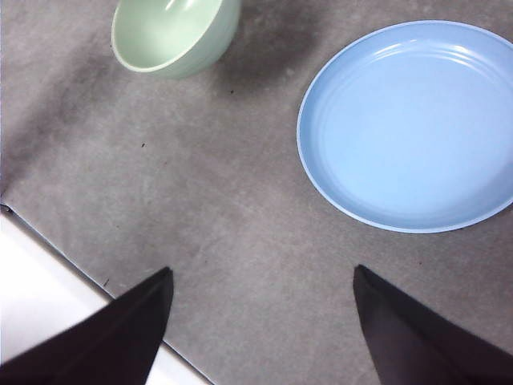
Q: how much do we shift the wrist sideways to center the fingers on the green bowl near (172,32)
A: 0.099 m to the left.
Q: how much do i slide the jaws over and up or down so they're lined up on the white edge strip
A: 0.233 m to the left, 0.177 m down.
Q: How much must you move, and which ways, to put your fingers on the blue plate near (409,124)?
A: 0.131 m to the right, 0.010 m up, 0.222 m forward.
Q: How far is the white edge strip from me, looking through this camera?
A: 0.393 m.
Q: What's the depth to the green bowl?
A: 0.398 m.
